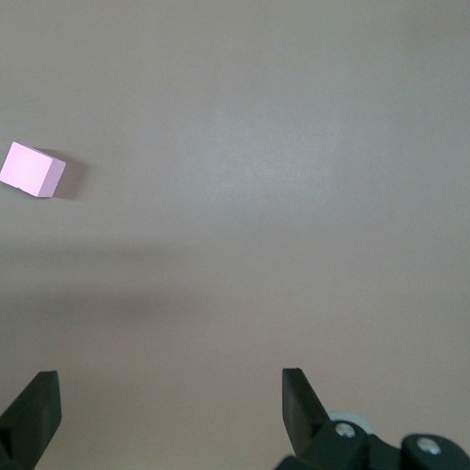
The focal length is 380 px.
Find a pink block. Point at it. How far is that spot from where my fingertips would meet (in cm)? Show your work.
Where the fingertips would meet: at (172, 374), depth ~ 16.4 cm
Pink block: at (30, 170), depth ~ 53.7 cm
Forward = object depth - fingertip depth = 53.7 - 16.4 = 37.3 cm
Right of the fingertips ~ -22.6 cm
Down from the fingertips ~ -15.3 cm
Distance = sqrt(forward**2 + right**2 + down**2) = sqrt(37.3**2 + (-22.6)**2 + (-15.3)**2) = 46.2 cm
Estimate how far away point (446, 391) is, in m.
0.64
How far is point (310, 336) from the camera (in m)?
0.63
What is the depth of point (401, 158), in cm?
59.4
